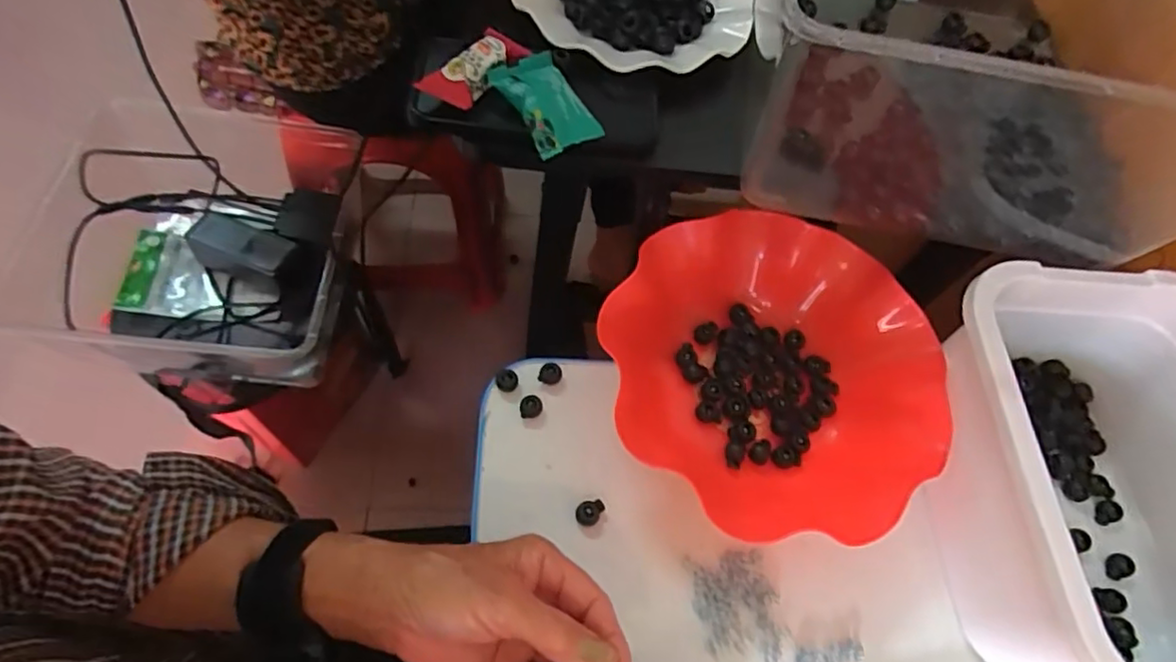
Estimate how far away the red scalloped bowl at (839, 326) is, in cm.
44.0
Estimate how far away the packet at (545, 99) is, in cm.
41.1
